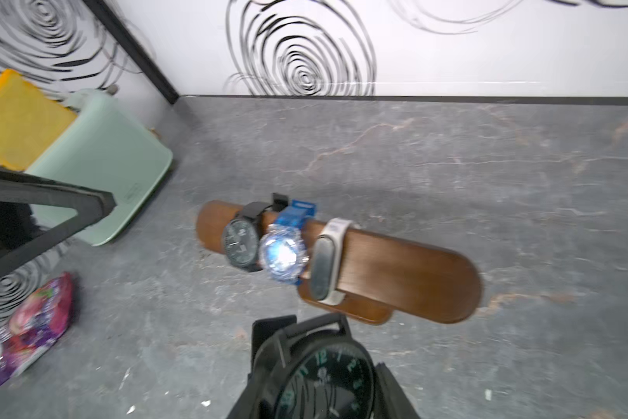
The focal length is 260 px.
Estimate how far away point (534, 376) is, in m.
0.252
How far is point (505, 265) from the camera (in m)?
0.301
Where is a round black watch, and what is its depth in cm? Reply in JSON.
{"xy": [317, 394], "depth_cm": 8.1}
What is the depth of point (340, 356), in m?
0.083
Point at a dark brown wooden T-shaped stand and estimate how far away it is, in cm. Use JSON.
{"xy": [418, 279], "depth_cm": 17.2}
